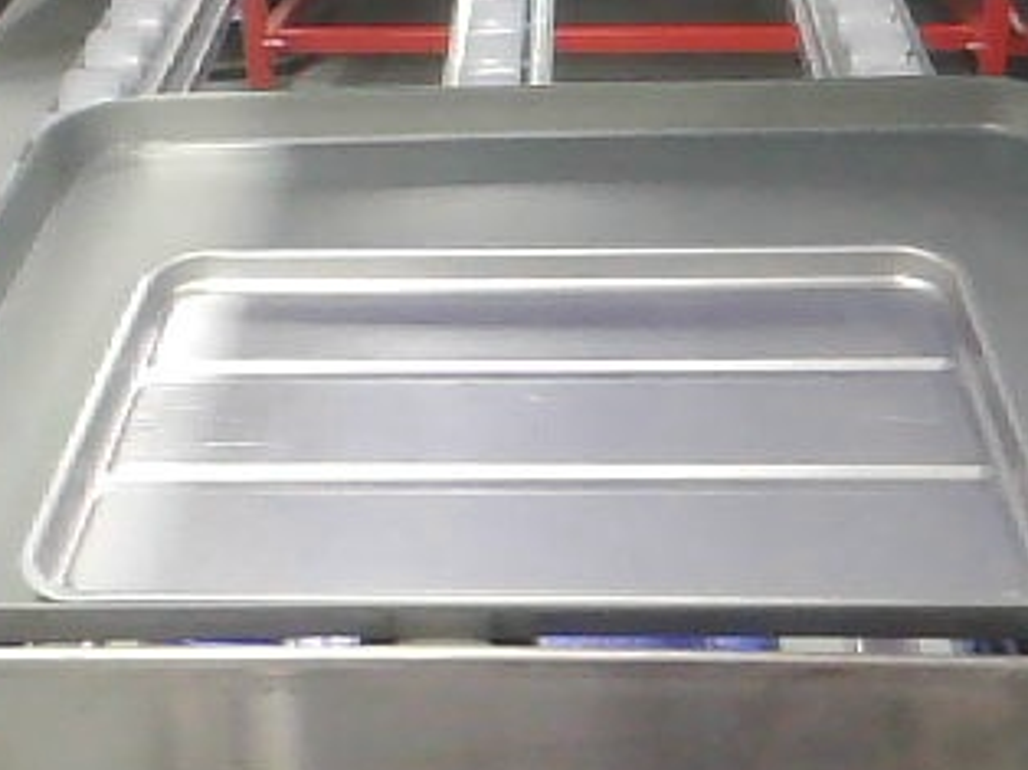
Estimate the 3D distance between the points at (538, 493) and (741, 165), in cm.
18.0
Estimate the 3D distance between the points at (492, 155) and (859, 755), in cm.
27.0
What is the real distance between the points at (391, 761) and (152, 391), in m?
0.137
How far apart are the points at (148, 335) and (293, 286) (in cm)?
4.5
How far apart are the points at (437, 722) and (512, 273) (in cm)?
17.1
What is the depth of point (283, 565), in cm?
37.1
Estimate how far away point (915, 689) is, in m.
0.323
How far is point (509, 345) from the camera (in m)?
0.445
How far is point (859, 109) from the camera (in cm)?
54.5
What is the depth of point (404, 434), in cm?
41.3
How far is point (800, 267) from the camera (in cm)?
46.4
